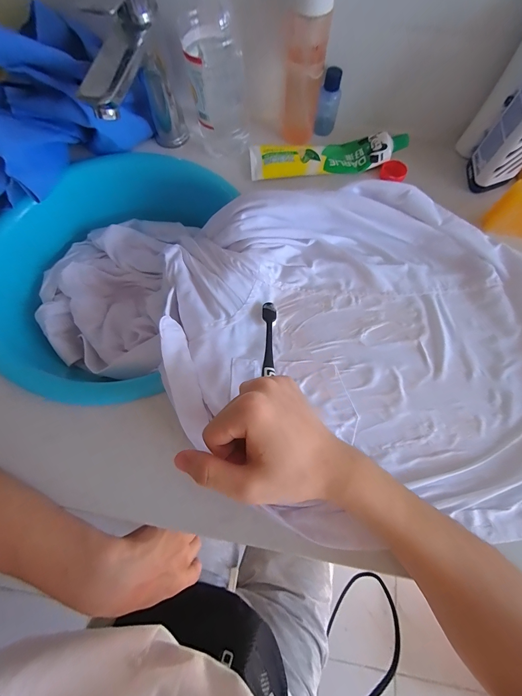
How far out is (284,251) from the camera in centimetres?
34.2

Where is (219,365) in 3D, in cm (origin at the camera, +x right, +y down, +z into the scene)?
(-4.3, 1.8, 29.9)

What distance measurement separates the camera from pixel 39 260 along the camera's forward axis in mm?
394

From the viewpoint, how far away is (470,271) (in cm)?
33.2

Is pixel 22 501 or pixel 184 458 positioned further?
pixel 22 501

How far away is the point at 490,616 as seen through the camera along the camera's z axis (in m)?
0.20

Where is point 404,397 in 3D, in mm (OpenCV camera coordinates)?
(146, 51, 295)

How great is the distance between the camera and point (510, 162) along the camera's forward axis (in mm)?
345

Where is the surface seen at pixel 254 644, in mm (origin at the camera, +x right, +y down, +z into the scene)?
(-8, 379, 370)

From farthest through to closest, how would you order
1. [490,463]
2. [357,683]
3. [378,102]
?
1. [357,683]
2. [378,102]
3. [490,463]

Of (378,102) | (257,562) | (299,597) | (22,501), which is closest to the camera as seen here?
(22,501)

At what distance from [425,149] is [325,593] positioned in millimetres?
728

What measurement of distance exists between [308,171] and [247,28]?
0.17 m

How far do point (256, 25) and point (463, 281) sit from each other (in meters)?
0.39

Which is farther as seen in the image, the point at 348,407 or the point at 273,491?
the point at 348,407

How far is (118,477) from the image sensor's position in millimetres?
276

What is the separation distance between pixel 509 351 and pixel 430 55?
37.9 cm

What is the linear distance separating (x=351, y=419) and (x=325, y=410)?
1.06 inches

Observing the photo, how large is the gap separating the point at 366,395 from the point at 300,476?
13.4 cm

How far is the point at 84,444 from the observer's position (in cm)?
28.2

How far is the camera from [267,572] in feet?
1.63

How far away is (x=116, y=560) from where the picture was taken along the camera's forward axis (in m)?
0.24

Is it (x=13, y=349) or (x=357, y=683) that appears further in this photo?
(x=357, y=683)
